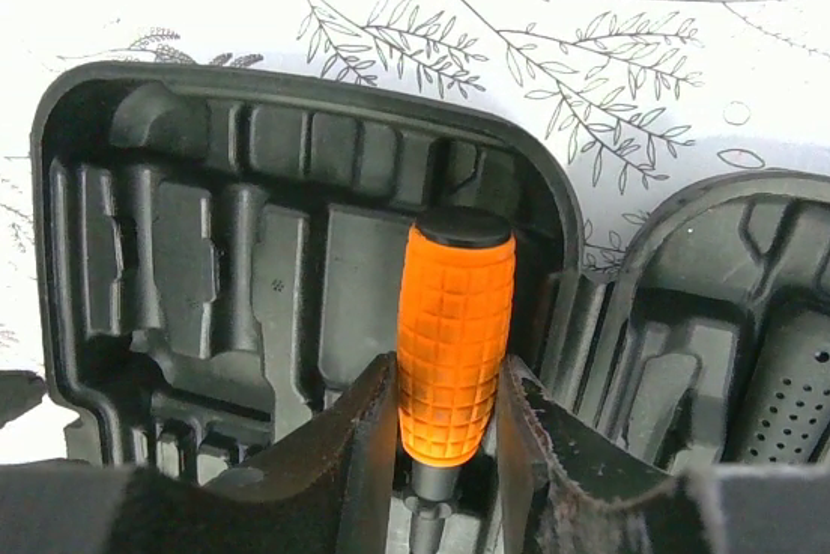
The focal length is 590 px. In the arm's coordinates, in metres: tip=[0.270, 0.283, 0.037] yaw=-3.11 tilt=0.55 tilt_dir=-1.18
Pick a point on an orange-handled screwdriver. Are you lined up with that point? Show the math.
Orange-handled screwdriver: pixel (454, 334)
Spot straight below the gripper: (447, 369)
Error right in the picture ≈ 0.006 m
Error up in the picture ≈ 0.018 m
Picture right, in the arm's axes = (cos(yaw), sin(yaw)) = (cos(-3.11), sin(-3.11)) = (-1.000, -0.032)
Picture up, in the arm's axes = (-sin(yaw), cos(yaw)) = (0.032, -1.000)
Move = error right × picture right + error up × picture up = 0.006 × (-1.000, -0.032) + 0.018 × (0.032, -1.000) = (-0.005, -0.018) m
Goal = tip + move = (0.270, 0.283) + (-0.005, -0.018) = (0.265, 0.265) m
Length of the move = √((-0.005)² + (-0.018)²) = 0.019 m
Lined up (within 0.02 m)? 0.019 < 0.02, so yes
